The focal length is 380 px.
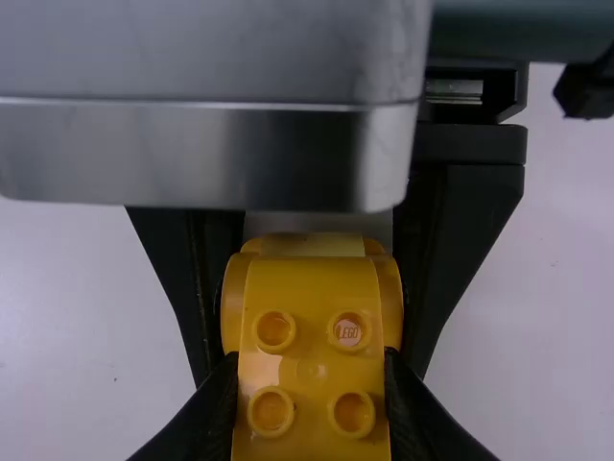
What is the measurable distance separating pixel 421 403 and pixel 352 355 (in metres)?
0.022

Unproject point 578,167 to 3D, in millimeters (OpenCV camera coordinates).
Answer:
(121, -30, 166)

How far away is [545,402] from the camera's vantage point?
12.7 cm

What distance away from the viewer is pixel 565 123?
17.7 centimetres

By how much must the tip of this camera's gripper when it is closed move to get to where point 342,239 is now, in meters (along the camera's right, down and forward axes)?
(0.010, -0.033, 0.016)

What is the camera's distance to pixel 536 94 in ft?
0.604

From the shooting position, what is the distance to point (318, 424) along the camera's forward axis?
8.1 cm

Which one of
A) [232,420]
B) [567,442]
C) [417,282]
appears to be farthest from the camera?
[567,442]

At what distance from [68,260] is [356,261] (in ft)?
0.400

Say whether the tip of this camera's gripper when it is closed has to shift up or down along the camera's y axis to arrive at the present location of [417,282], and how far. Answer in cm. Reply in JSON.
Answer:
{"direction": "up", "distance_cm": 2.2}

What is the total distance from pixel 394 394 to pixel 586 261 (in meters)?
0.123

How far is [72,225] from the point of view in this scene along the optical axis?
0.518ft

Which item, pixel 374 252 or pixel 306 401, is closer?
pixel 306 401

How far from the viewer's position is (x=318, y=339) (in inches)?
3.41

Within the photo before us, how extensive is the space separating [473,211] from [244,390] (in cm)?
6.6

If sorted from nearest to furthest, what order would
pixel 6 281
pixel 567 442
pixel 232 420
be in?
pixel 232 420, pixel 567 442, pixel 6 281

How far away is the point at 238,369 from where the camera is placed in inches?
3.20

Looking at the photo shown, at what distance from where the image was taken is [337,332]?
86 millimetres

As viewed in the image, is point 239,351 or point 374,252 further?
point 374,252

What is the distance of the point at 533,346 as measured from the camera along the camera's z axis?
134 mm

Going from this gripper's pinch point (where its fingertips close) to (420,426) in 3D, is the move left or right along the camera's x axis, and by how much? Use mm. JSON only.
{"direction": "right", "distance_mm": 17}

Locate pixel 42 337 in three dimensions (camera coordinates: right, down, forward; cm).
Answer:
(-9.9, 3.8, 13.8)

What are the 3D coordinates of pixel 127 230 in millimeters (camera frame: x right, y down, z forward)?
(-76, -2, 157)

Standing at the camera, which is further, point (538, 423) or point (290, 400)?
point (538, 423)

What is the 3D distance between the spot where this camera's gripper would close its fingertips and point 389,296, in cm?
2.8

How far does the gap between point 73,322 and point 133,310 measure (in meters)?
0.023

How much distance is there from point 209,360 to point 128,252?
0.067m
